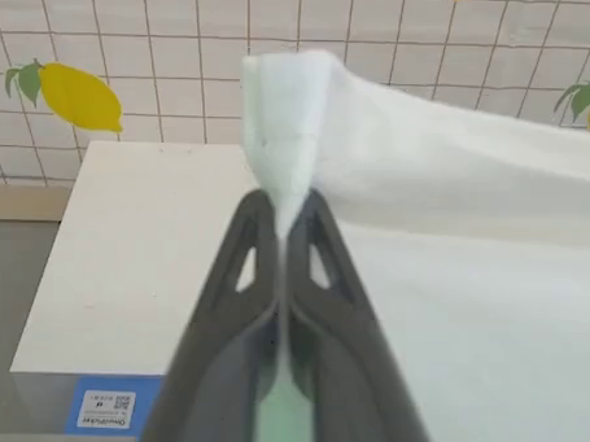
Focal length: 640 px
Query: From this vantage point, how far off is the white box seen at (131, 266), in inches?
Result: 23.9 in
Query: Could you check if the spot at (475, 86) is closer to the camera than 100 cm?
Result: Yep
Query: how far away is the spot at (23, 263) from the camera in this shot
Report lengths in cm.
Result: 78.4 cm
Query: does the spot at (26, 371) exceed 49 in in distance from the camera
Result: Nope
